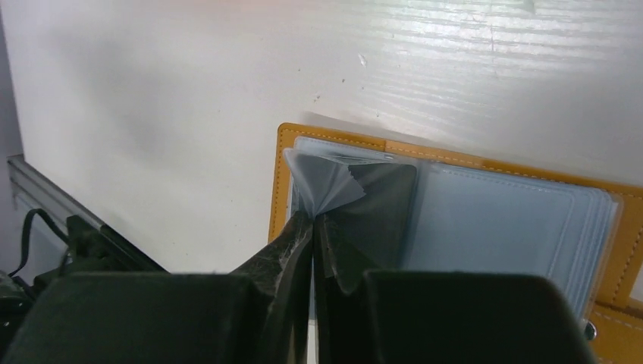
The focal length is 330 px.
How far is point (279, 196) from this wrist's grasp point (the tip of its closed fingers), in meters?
0.065

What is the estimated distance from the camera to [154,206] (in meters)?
0.300

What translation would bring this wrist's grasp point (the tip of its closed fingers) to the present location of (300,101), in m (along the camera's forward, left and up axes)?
(0.037, 0.008, 0.063)

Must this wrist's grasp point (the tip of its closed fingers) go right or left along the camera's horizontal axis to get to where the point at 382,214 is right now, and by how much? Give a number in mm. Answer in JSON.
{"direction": "right", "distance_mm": 32}

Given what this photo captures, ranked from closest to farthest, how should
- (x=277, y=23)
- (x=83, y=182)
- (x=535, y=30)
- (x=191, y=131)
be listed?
(x=535, y=30) < (x=277, y=23) < (x=191, y=131) < (x=83, y=182)

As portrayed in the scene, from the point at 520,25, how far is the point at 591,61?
0.090ft

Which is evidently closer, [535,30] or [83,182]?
[535,30]

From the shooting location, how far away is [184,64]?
23.3 centimetres

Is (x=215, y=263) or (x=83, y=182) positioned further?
(x=83, y=182)

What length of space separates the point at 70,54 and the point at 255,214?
0.269 meters

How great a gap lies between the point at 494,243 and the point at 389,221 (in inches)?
1.82

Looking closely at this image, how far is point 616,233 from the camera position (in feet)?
0.398

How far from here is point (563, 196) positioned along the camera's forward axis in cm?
12.6

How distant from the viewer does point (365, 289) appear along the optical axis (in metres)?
0.039

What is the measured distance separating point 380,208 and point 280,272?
0.268ft

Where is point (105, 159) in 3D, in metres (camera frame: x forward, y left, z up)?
(0.332, 0.219, 0.021)

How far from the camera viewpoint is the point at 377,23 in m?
0.153

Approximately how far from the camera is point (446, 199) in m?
0.151

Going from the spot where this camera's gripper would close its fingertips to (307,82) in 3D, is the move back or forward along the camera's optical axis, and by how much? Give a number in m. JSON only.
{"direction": "forward", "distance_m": 0.032}

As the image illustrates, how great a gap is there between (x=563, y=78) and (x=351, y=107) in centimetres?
8.9

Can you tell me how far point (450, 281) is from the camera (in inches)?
1.30

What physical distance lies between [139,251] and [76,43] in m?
0.213

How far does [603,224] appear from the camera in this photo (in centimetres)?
12.2

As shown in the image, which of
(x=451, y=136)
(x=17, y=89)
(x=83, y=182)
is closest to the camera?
(x=451, y=136)

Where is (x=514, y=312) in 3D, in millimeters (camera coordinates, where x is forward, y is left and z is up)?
(31, -19, -13)

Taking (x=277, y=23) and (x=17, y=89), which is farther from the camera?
(x=17, y=89)

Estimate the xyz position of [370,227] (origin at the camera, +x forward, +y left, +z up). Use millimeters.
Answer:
(151, -24, -22)
